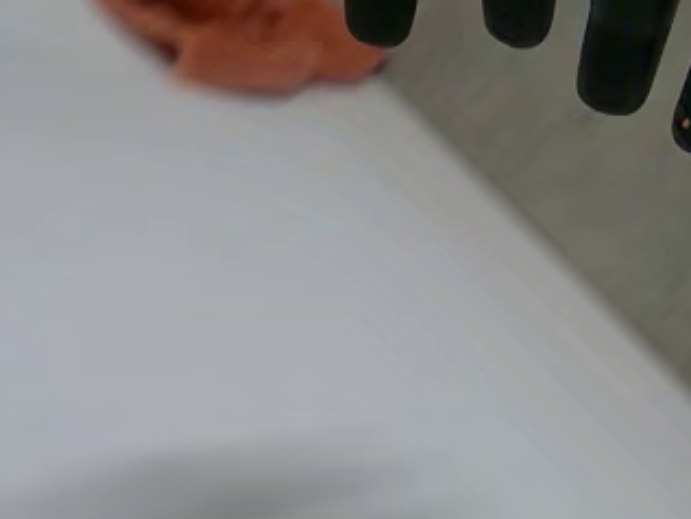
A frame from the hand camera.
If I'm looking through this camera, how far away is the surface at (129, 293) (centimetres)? around 34.2 centimetres
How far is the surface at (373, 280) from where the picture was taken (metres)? around 0.473 metres
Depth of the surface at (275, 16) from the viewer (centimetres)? around 66.4 centimetres
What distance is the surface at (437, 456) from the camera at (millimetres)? around 367 millimetres
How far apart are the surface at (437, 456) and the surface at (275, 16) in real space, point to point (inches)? around 16.1 inches
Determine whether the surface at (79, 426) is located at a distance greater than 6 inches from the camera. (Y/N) Y
